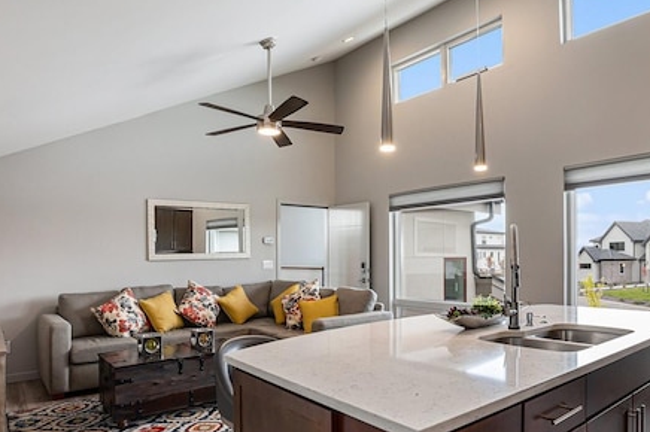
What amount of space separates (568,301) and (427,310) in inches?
74.4

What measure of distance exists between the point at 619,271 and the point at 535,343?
2.72 metres

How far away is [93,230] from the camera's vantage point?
542 cm

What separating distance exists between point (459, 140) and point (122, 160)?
151 inches

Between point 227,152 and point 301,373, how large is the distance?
5121 mm

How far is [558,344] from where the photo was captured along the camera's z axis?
2.04 metres

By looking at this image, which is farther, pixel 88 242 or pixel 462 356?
pixel 88 242

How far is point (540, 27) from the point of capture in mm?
4679

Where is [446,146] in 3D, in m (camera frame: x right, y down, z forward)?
(1.42, -0.79, 5.54)

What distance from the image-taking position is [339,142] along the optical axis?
23.6ft

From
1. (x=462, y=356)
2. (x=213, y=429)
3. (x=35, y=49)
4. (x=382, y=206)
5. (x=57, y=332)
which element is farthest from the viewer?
(x=382, y=206)

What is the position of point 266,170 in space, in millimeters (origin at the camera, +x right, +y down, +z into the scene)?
(-788, -604, 6639)

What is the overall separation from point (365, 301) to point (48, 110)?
3.27 m

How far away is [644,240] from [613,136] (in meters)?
0.96

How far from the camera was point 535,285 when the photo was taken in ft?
14.9

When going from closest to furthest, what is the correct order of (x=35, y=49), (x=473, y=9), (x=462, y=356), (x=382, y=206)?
(x=462, y=356)
(x=35, y=49)
(x=473, y=9)
(x=382, y=206)

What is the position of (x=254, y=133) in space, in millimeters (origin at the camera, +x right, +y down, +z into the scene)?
(-932, -1090, 6561)

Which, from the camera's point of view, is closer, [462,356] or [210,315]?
[462,356]

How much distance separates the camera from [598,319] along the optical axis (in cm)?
257

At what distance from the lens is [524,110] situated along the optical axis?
4.76m

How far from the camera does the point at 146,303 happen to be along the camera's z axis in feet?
16.7

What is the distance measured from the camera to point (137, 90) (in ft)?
14.2

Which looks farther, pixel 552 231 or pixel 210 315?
pixel 210 315
